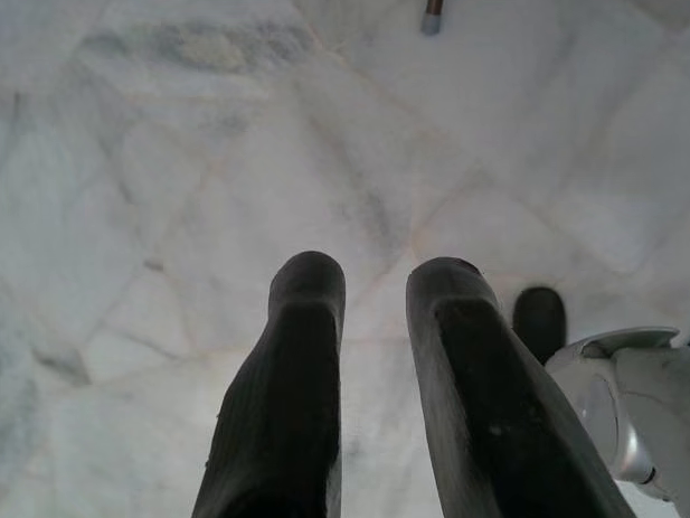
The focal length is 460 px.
Q: Along the viewing direction, how far away is the spot at (103, 41), in centimetres?
A: 71.0 cm
Q: Next, the distance between the spot at (324, 190) and the spot at (139, 226). [centimetres]
A: 29.9 cm
Q: Which is the more distant of the spot at (139, 226) and the spot at (632, 260)?
A: The spot at (139, 226)
Q: Is the spot at (391, 95) in excess of 40 cm from the lens? (yes/no)
A: Yes
Q: Give me the range from the camera to the spot at (195, 209). [centimetres]
A: 68.1 cm
